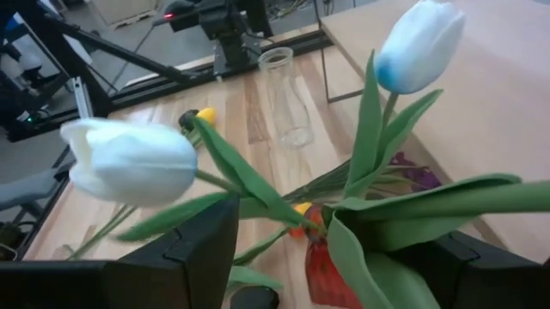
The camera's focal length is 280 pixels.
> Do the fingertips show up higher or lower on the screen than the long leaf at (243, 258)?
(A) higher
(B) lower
A
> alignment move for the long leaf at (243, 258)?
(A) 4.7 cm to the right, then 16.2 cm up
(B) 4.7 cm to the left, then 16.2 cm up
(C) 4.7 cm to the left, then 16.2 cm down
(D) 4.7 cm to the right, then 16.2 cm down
C
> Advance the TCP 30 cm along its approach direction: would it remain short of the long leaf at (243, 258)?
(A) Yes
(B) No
B
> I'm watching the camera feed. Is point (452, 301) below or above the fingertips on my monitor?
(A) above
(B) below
B
